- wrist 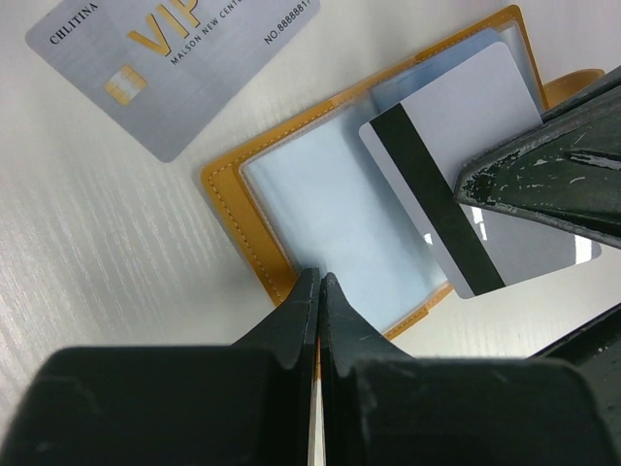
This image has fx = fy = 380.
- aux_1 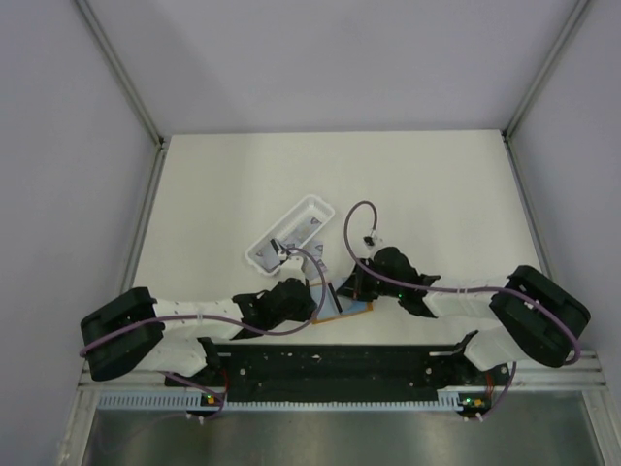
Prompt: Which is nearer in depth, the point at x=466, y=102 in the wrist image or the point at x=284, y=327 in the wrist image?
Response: the point at x=284, y=327 in the wrist image

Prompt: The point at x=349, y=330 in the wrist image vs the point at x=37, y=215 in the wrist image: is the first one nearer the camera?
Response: yes

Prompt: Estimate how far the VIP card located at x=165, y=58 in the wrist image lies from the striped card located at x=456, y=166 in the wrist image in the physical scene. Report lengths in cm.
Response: about 10.8 cm

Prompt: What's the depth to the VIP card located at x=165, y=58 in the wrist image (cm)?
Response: about 12.6 cm

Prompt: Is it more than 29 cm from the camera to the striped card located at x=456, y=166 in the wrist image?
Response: no

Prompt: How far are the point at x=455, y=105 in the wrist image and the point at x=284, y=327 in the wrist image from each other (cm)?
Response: about 9.4 cm

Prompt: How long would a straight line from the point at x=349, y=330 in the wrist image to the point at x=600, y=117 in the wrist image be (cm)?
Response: about 9.6 cm

